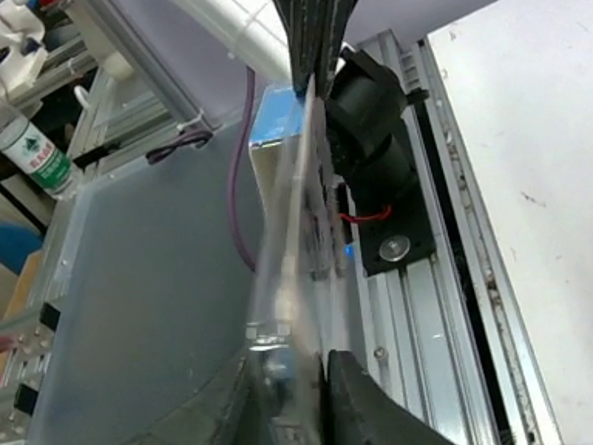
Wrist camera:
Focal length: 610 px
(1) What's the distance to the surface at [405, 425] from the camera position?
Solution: Close to 9.0 centimetres.
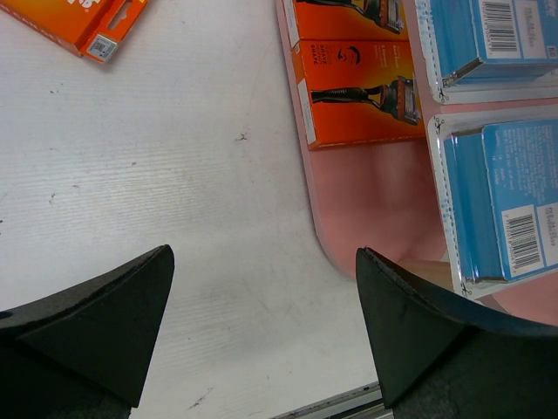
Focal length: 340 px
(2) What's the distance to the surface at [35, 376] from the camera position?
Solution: Close to 6.5 centimetres.
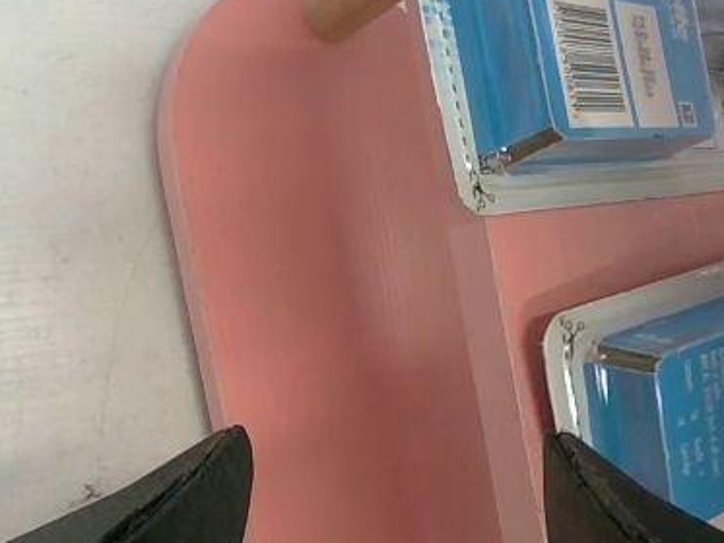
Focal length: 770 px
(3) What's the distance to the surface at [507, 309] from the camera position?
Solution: Close to 18.7 centimetres.
